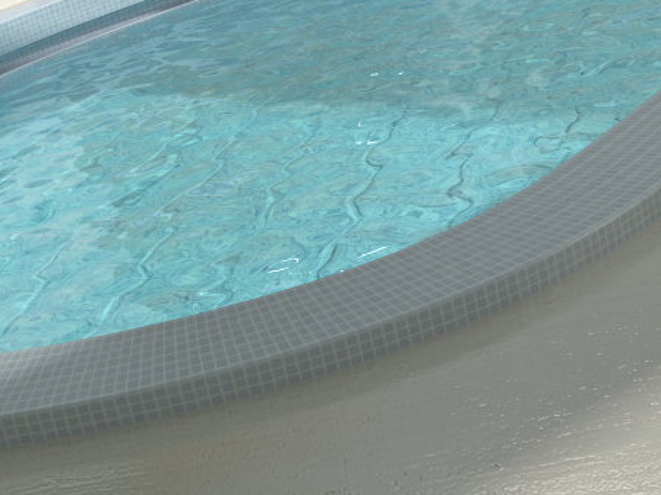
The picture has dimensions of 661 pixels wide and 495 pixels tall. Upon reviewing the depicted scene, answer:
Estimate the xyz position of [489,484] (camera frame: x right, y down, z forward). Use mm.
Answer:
(293, 440, 2531)

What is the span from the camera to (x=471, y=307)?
10.3 ft

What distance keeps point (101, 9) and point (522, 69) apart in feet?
12.7

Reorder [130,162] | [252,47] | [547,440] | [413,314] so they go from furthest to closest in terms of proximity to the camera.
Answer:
[252,47] → [130,162] → [413,314] → [547,440]

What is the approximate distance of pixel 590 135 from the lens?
4948mm

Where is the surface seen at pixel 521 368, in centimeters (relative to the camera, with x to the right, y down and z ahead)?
(41, 26, 291)

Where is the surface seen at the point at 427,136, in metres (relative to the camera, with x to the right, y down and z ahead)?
(0.39, -0.45, 5.33)

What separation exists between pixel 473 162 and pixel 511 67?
1.21 metres

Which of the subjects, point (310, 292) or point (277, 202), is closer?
point (310, 292)

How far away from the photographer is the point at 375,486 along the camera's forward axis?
2593mm

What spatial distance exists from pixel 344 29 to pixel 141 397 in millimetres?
4728

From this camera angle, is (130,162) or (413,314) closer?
(413,314)

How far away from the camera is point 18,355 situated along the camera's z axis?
3.29 m

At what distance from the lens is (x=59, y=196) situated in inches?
221

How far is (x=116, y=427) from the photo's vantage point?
3.01m

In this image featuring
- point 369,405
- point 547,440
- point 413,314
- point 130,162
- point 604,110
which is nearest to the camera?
point 547,440

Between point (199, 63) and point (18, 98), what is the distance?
1133 mm

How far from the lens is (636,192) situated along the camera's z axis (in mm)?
3472

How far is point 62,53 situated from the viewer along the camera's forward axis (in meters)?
8.56

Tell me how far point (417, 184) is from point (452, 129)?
60 cm

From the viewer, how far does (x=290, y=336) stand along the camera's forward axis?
3.09 m

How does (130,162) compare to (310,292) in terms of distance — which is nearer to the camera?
(310,292)

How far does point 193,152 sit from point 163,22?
10.7ft
